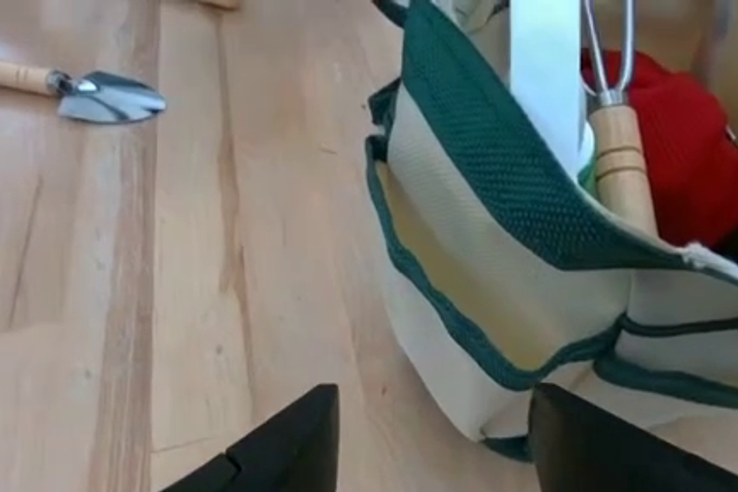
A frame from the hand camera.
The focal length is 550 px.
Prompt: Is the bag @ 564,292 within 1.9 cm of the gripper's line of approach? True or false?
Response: False.

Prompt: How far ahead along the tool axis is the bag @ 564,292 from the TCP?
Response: 0.8 in more.

